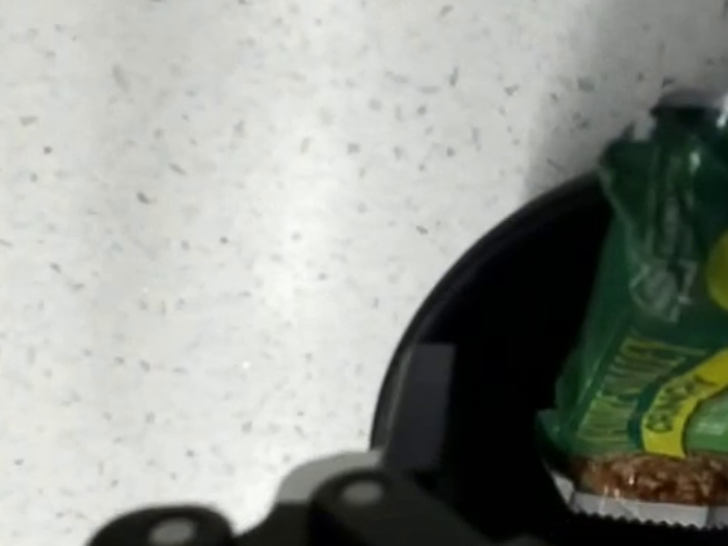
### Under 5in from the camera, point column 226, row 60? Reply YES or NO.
NO

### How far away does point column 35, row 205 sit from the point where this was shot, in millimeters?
It's roughly 253mm from the lens.

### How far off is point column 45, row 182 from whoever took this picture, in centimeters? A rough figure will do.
Roughly 25cm.

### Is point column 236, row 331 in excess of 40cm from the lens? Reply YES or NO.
NO

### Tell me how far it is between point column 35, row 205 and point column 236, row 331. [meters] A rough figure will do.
~0.05m

